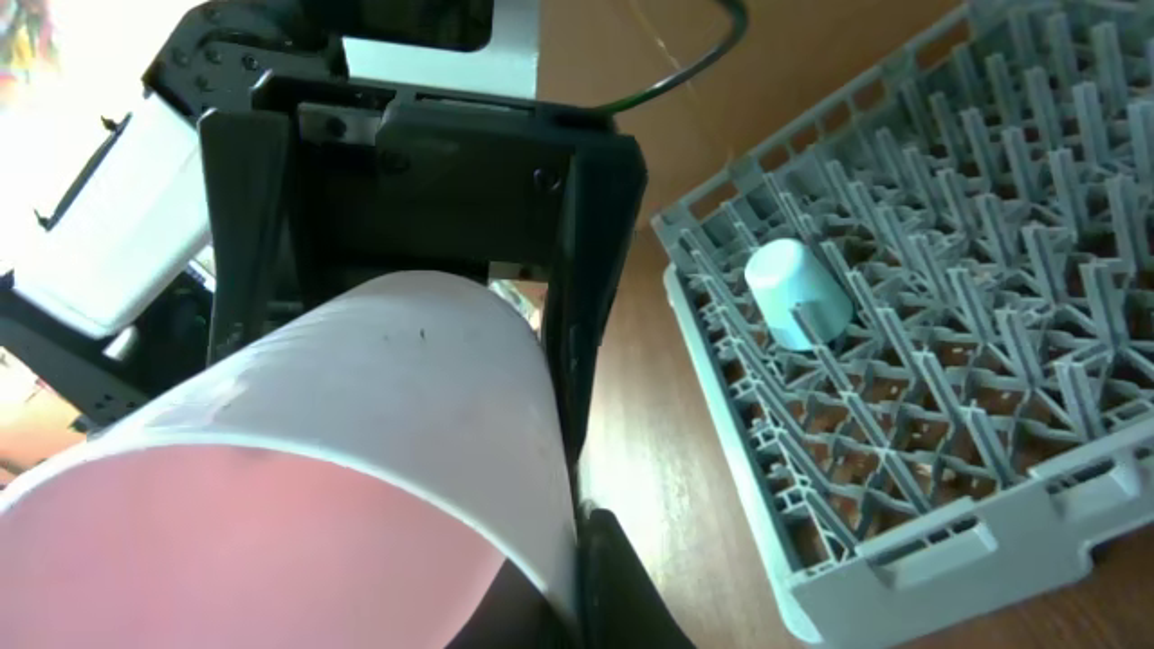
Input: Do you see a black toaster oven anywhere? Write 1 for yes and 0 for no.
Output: 0
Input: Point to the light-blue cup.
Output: (799, 294)
